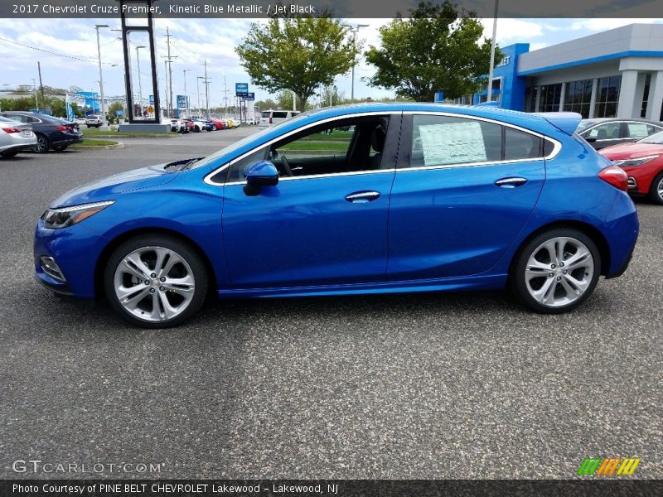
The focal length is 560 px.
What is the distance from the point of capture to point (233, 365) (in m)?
3.50

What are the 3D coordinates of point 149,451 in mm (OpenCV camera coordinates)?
(-856, 958, 2623)

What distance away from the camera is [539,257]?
429cm

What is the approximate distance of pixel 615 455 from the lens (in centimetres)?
261

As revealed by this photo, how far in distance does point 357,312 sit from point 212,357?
128 centimetres

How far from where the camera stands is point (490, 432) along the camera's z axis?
277cm

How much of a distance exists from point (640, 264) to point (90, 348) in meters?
5.34

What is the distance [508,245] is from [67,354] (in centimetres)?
318

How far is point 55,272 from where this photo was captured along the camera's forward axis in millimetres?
3990

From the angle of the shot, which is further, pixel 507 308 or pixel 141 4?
pixel 141 4

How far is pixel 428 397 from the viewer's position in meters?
3.11

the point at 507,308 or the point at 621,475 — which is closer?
the point at 621,475

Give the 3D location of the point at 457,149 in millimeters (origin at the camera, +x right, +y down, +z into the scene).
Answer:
(945, -741, 4168)

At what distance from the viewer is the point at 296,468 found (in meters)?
2.51

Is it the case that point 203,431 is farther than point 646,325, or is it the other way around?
point 646,325

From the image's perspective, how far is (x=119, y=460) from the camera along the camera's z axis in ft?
8.39

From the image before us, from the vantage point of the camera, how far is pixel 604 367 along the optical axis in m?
3.48

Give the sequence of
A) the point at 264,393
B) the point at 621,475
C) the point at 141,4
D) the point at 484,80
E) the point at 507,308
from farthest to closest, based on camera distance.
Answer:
the point at 484,80 → the point at 141,4 → the point at 507,308 → the point at 264,393 → the point at 621,475

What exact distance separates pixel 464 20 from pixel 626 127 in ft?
90.8

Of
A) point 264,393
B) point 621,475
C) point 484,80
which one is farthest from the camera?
point 484,80

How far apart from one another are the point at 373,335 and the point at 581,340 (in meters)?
1.45

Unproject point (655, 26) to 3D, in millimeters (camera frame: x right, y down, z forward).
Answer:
(18441, -12680, 31750)

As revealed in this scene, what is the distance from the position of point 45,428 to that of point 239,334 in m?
1.45
